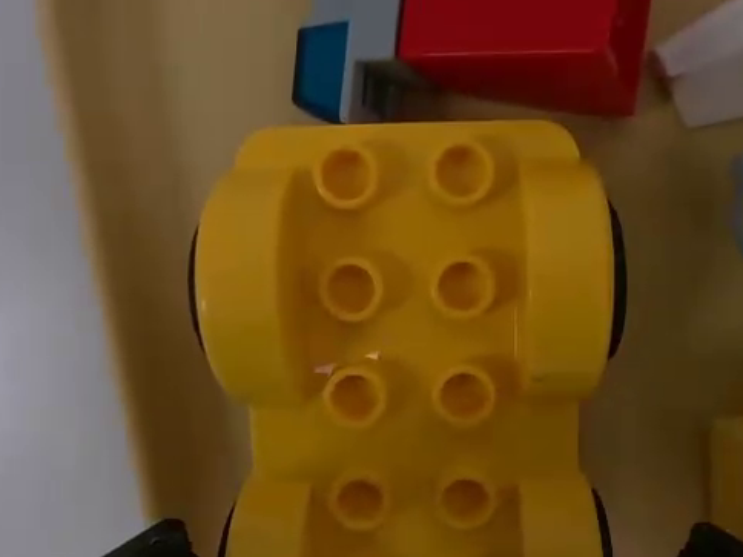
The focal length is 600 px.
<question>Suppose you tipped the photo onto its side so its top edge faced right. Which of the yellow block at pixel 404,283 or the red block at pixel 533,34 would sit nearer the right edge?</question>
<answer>the red block</answer>
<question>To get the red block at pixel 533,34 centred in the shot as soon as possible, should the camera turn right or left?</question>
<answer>right</answer>
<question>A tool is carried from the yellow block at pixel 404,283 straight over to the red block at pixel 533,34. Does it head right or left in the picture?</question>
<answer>right</answer>
